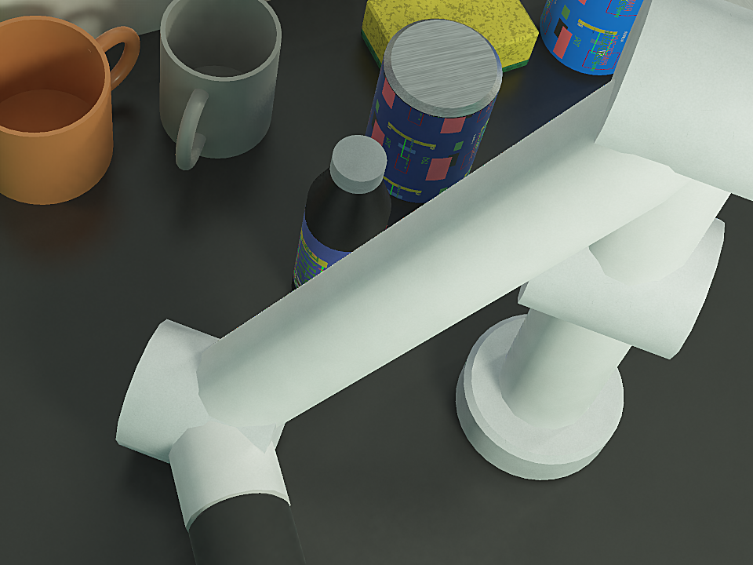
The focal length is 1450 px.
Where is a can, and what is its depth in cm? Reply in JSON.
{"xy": [433, 106], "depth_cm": 87.2}
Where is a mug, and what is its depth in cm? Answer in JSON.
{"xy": [217, 52], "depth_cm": 98.0}
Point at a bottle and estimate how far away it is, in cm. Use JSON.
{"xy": [343, 207], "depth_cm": 81.0}
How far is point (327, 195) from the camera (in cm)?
81.2
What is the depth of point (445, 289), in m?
0.69
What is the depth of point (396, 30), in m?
0.98
